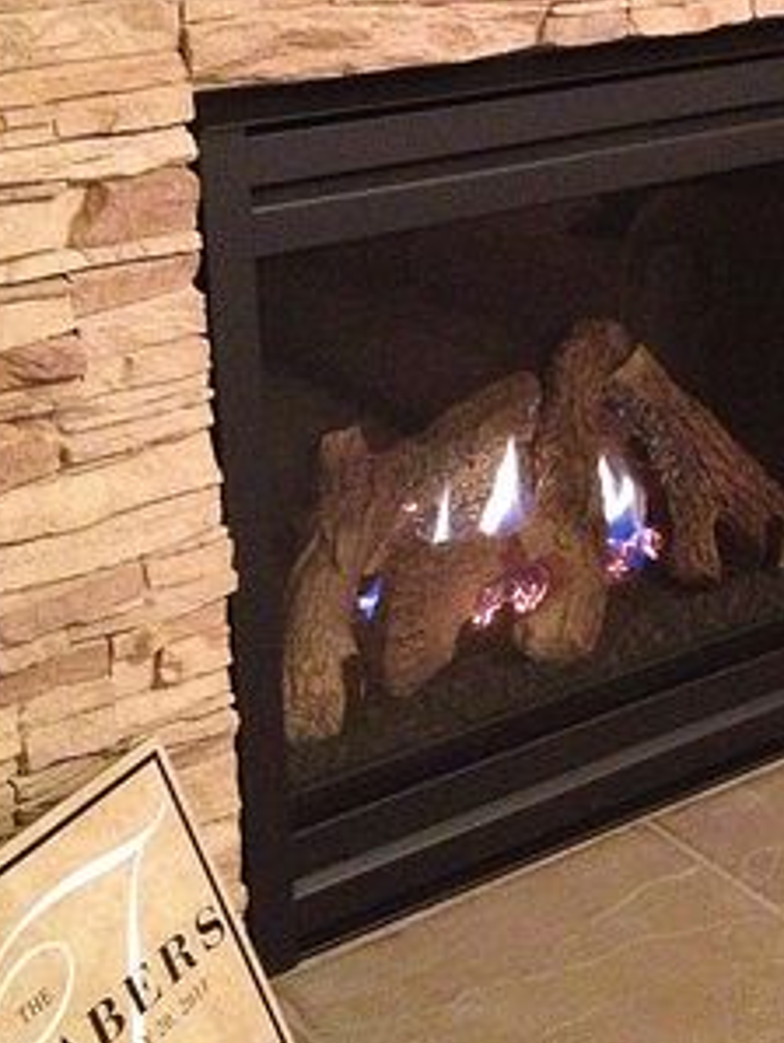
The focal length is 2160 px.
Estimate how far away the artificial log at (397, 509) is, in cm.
194.2
